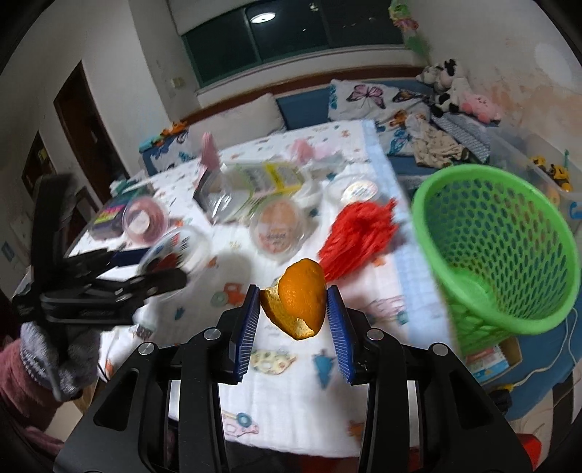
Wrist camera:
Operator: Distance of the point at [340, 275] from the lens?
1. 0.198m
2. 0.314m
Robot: 1.
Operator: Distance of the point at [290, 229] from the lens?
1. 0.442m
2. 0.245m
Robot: 2.
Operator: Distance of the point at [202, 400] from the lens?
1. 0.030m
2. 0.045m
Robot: 2.
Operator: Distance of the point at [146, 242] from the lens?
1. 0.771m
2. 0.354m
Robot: 2.
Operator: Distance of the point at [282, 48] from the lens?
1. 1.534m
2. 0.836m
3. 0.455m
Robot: 1.
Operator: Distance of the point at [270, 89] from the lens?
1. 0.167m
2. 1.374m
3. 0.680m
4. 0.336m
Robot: 2.
